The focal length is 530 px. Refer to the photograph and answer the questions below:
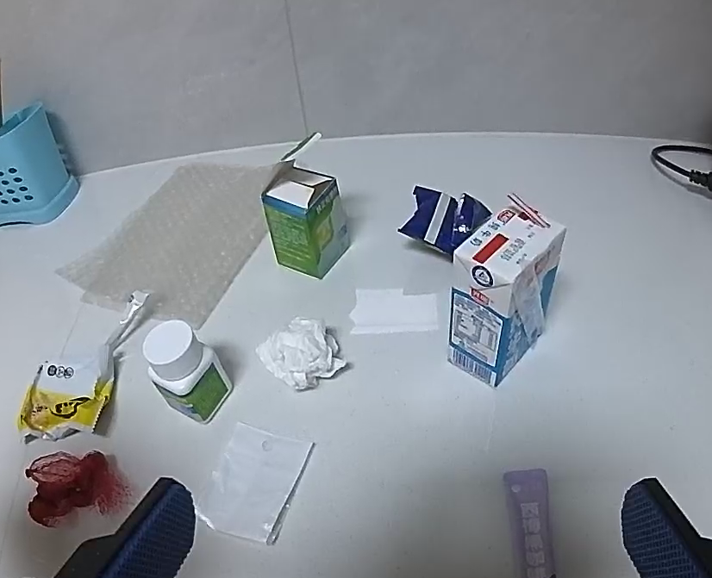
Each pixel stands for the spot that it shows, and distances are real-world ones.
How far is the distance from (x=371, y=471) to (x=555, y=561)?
0.129 m

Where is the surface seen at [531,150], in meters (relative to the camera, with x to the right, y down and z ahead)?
(0.191, -0.158, 0.555)

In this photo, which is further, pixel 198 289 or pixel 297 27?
pixel 297 27

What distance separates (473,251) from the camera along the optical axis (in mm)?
297

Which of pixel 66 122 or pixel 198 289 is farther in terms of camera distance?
pixel 66 122

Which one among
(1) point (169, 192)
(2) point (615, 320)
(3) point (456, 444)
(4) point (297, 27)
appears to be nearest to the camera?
(3) point (456, 444)

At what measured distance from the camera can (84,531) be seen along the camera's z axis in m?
0.313

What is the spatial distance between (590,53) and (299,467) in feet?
1.641

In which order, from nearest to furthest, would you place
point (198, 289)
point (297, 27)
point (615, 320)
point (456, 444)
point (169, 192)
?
1. point (456, 444)
2. point (615, 320)
3. point (198, 289)
4. point (297, 27)
5. point (169, 192)

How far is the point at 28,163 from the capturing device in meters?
0.538

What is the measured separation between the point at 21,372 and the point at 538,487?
45.1 centimetres

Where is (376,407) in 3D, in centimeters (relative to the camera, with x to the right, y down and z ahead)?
(1.3, 8.1, 35.8)

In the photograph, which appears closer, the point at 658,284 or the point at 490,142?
the point at 658,284

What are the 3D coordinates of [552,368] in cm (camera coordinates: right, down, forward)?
(14.1, 5.6, 36.1)

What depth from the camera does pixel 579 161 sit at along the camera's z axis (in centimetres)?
53.5

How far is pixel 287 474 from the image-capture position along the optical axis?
330mm

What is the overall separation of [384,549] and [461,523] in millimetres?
49

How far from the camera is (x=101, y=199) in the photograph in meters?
0.600

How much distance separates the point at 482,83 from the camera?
541 mm

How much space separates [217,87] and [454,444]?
46.3 cm

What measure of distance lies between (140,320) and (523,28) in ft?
1.541

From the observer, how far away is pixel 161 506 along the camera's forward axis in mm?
91

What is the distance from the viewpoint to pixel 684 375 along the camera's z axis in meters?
0.339
